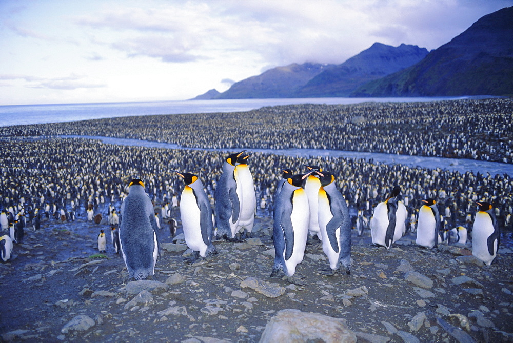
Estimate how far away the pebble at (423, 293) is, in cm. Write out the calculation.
Edge pixels: (413, 289), (434, 295)
Physical size ≈ 28.5 cm
Size in pixels = √((434 - 413)² + (295 - 289)²) = 22 px
Focal length ≈ 300 px
Depth = focal length × physical size / size in pixels = 300 × 28.5 / 22 = 388.6 cm
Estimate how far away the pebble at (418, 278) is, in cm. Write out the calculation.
Edge pixels: (405, 273), (432, 286)
Physical size ≈ 41.4 cm
Size in pixels = √((432 - 405)² + (286 - 273)²) = 30 px
Depth = focal length × physical size / size in pixels = 300 × 41.4 / 30 = 414.0 cm
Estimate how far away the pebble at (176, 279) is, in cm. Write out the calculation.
Edge pixels: (165, 282), (184, 277)
Physical size ≈ 24.8 cm
Size in pixels = √((184 - 165)² + (282 - 277)²) = 20 px
Depth = focal length × physical size / size in pixels = 300 × 24.8 / 20 = 372.0 cm
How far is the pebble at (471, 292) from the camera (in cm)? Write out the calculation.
Edge pixels: (463, 290), (482, 290)
Physical size ≈ 25.1 cm
Size in pixels = 482 - 463 = 19 px
Depth = focal length × physical size / size in pixels = 300 × 25.1 / 19 = 396.3 cm
